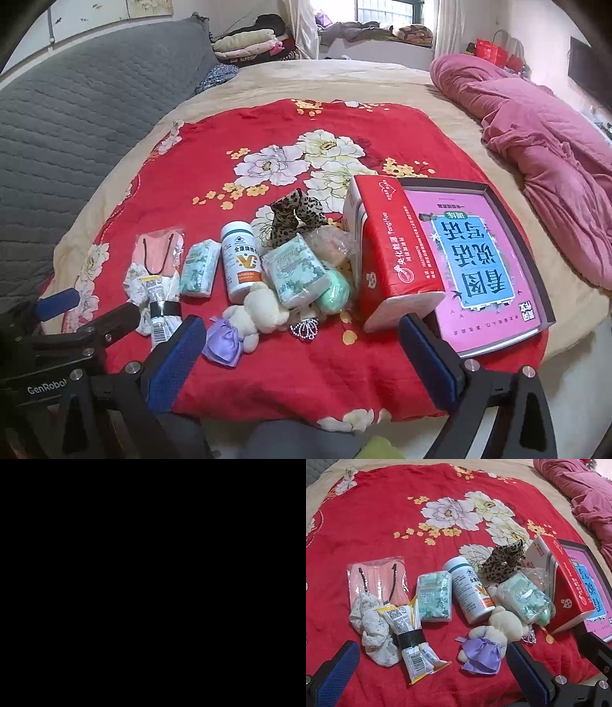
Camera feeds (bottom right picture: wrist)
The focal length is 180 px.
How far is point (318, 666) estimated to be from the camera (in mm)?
169

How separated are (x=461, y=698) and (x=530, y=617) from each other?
0.15 meters

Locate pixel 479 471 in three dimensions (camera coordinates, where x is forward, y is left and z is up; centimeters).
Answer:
(63.1, -10.1, 46.7)

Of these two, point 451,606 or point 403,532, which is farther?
point 403,532

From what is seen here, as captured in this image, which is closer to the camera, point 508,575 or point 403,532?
point 508,575

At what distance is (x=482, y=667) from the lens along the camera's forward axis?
0.664 feet

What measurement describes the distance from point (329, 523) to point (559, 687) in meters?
0.52

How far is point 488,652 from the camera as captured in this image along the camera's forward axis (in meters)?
0.21

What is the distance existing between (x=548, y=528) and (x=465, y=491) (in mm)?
302

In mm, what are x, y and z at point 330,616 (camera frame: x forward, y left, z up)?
(220, 201, -52)

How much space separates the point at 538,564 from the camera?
1.061 feet

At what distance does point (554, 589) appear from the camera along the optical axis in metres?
0.28

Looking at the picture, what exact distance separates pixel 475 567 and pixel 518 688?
230 mm

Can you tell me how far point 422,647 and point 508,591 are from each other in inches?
5.88

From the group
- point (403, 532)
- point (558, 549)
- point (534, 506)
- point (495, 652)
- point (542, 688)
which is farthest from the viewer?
point (534, 506)

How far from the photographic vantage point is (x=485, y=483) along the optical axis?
592 millimetres

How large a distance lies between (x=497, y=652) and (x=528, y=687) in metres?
0.14

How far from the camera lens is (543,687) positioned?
6.7 centimetres

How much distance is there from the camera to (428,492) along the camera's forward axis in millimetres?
487

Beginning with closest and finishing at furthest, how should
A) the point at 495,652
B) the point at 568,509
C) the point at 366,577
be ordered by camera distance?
the point at 495,652
the point at 366,577
the point at 568,509

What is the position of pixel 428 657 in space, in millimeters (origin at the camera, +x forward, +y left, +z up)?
(204, 37, -93)

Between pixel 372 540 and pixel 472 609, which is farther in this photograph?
pixel 372 540

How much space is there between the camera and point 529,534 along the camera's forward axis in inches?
18.40
